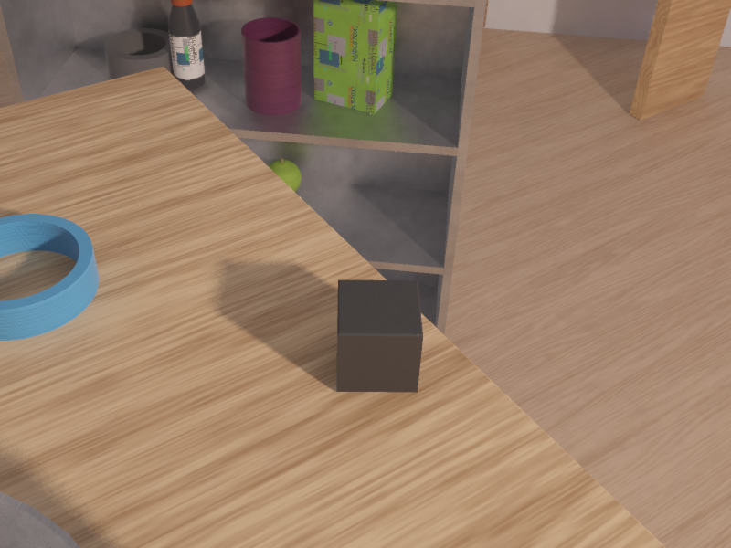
Does the block measure less than 20 mm from side to side?
A) No
B) Yes
A)
Depth reading at the block?
A) 951 mm
B) 464 mm
B)
